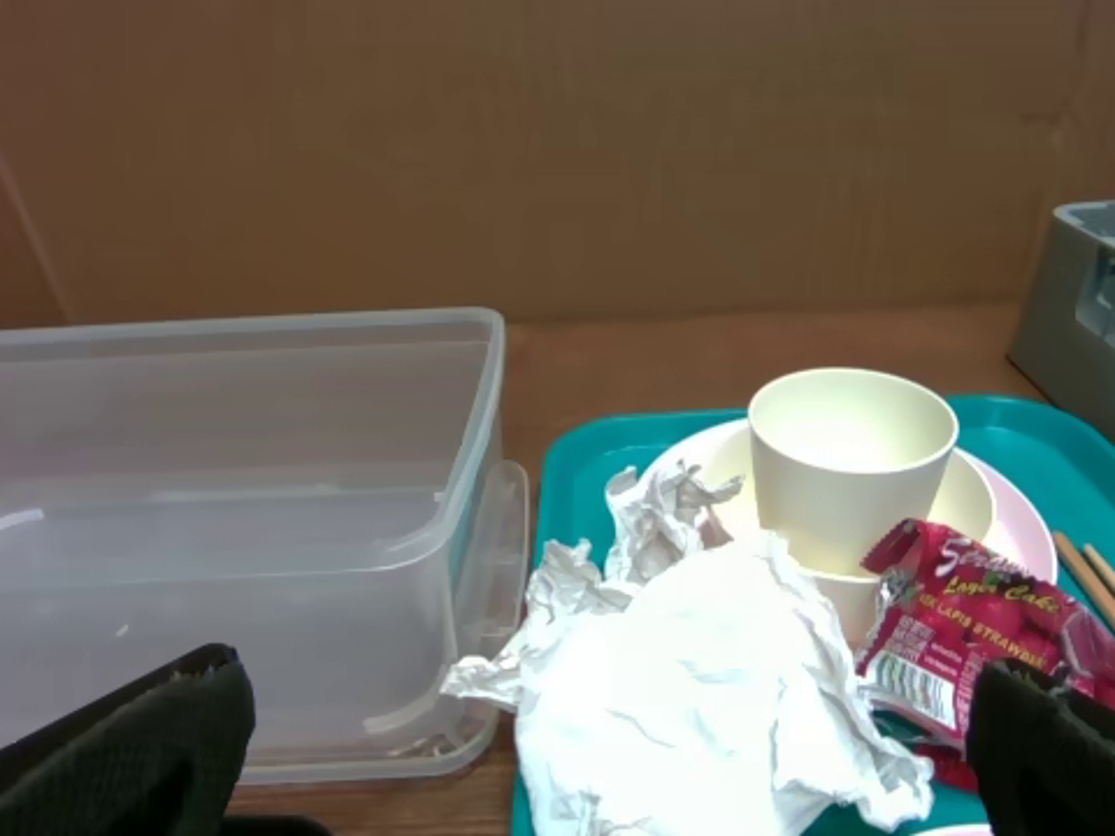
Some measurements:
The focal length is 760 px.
Check whether the width of the white cup is under 3.1 cm.
no
From the camera, how far is the white cup?
30.4 cm
how far away is the white cup at (855, 428) from the round pale plate at (716, 449)
10.8 cm
What is the distance between the camera and the red snack wrapper?
25.8 cm
